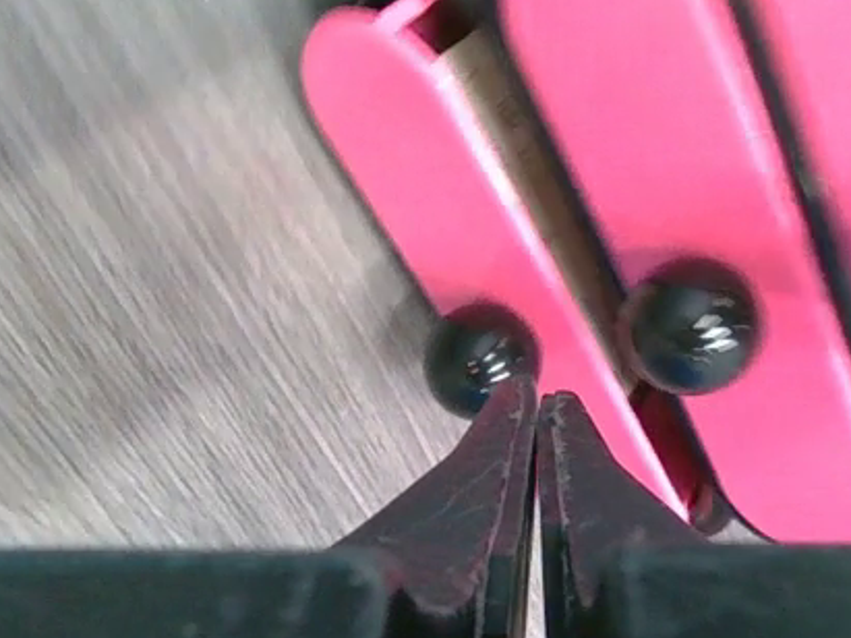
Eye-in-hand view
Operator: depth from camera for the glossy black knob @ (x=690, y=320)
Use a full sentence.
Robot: The distance between the lens and the glossy black knob @ (x=690, y=320) is 18.6cm.
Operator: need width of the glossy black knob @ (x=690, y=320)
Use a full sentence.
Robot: In reality, the glossy black knob @ (x=690, y=320) is 2.9cm wide.
